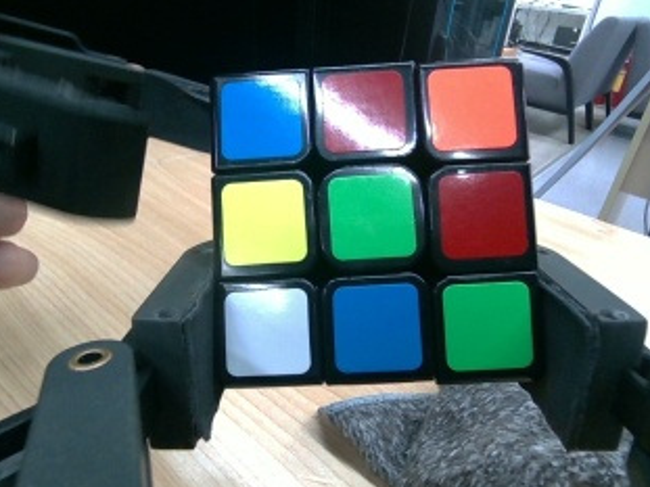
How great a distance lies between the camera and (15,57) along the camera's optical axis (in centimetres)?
14.6

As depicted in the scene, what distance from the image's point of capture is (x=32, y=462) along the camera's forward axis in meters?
0.046

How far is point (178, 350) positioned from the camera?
0.066 m

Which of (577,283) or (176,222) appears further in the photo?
(176,222)

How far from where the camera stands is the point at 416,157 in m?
0.080

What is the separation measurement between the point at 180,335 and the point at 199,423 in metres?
0.016

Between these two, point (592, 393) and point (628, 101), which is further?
point (628, 101)

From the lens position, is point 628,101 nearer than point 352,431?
No

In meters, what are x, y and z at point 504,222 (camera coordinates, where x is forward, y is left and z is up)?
(0.078, -0.031, 0.004)

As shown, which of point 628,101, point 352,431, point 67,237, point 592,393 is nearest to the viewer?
point 592,393

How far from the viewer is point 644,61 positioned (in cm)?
291.4

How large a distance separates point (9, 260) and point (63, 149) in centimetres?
9.0

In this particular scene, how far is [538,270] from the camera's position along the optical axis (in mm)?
79

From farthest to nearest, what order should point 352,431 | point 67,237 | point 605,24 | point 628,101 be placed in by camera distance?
1. point 605,24
2. point 628,101
3. point 67,237
4. point 352,431

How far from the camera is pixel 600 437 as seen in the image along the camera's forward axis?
70 mm

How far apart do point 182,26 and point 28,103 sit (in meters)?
1.194

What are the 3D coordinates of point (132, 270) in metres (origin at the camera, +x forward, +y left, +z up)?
(0.309, 0.130, -0.018)

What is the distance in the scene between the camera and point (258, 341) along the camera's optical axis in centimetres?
7.9

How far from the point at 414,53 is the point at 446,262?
140.0 centimetres

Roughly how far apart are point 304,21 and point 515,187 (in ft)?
4.526

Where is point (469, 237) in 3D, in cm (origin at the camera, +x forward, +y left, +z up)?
(7.8, -2.5, 0.1)

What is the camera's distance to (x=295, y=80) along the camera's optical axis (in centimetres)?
8.1
